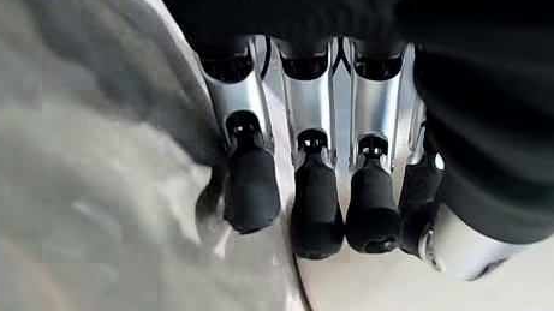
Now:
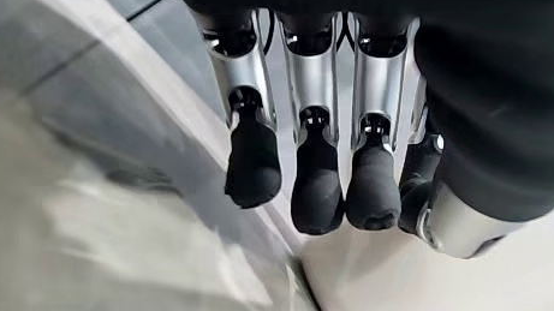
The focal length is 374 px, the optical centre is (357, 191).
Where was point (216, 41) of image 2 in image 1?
on the gripper
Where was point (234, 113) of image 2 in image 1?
moved
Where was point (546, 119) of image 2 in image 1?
on the gripper
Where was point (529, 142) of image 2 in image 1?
on the gripper
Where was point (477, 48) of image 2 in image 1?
on the gripper
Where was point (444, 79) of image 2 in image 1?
on the gripper
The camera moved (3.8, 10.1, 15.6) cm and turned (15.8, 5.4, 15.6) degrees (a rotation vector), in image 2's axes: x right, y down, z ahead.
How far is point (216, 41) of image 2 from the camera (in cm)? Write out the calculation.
Match in image 1: it moves with the camera, so can't triangulate
Estimated depth ≈ 12.0 cm
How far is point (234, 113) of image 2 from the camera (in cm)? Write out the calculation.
Match in image 1: it moved, so can't triangulate
Estimated depth ≈ 13.8 cm
